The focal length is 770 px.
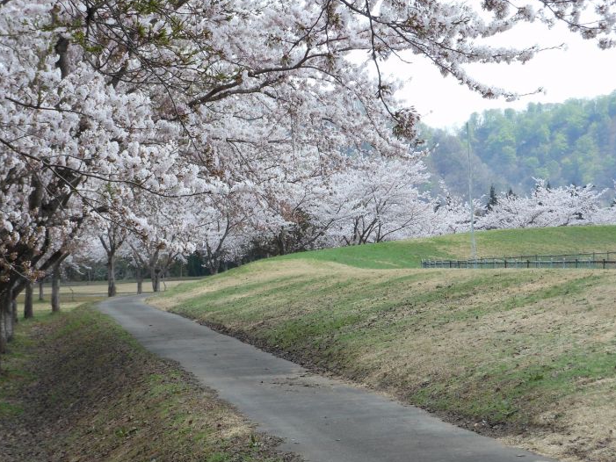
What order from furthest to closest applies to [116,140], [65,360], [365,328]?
[65,360], [365,328], [116,140]

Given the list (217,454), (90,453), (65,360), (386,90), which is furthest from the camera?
(65,360)

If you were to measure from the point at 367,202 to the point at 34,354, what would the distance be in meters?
35.1

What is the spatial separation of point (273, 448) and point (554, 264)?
905 inches

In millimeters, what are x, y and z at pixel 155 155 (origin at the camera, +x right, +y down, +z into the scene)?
(-2448, -1203, 12230)

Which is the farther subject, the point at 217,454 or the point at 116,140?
the point at 116,140

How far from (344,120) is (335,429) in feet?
22.0

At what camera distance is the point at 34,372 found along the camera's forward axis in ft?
66.7

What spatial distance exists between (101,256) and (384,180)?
97.4ft

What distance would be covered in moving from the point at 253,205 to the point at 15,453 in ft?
24.8

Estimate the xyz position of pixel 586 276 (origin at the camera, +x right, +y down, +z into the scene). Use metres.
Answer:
(5.53, 0.90, 15.50)

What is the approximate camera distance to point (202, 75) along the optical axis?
24.0ft

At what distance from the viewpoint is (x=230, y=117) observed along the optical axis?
16.1m

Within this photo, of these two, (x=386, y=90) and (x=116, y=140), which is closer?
(x=386, y=90)

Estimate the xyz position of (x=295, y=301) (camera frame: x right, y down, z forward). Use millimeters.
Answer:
(-374, 2138, 23221)

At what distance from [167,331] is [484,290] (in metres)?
10.2

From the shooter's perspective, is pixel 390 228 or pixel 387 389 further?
pixel 390 228

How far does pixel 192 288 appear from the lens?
3968 centimetres

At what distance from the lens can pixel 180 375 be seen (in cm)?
1405

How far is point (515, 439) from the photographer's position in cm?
844

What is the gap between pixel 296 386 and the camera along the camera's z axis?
12646mm

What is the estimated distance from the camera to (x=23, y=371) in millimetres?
20117

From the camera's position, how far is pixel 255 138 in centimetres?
1694
